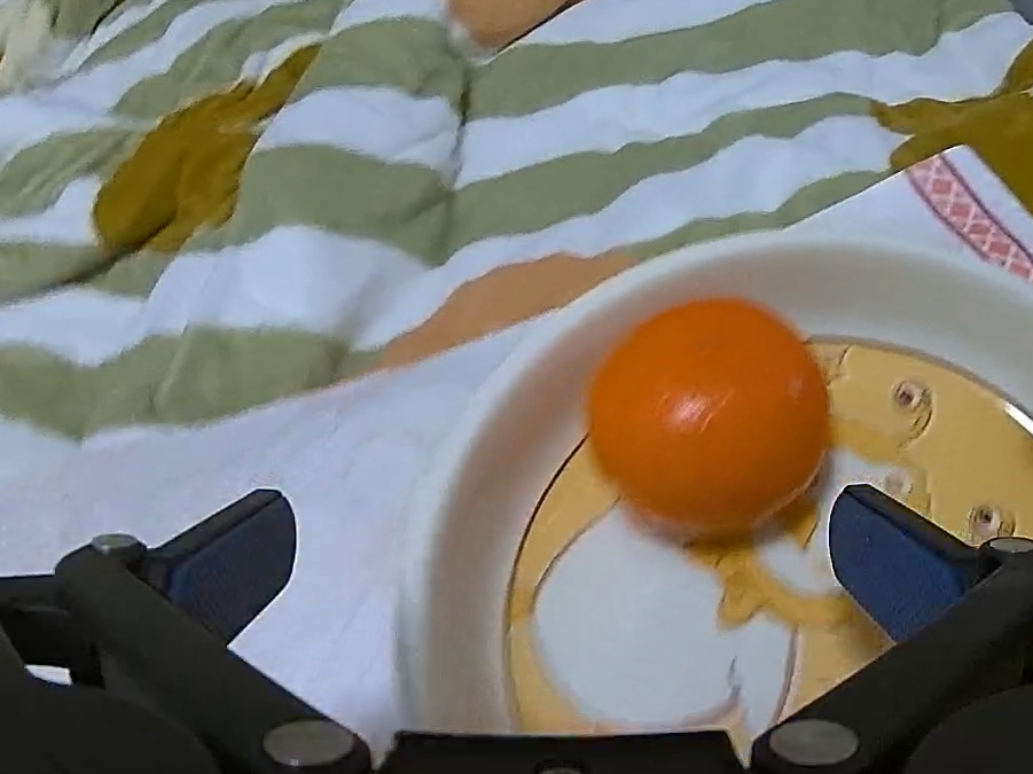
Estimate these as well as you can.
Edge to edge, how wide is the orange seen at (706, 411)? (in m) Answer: ~0.055 m
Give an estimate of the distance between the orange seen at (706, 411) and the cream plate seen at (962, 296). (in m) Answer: ~0.089 m
